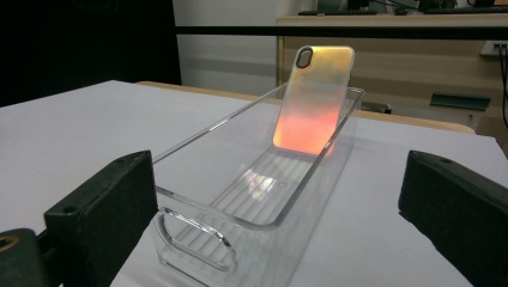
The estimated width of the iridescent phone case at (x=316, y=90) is 6.8 centimetres.
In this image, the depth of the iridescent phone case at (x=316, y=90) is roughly 31.7 centimetres.
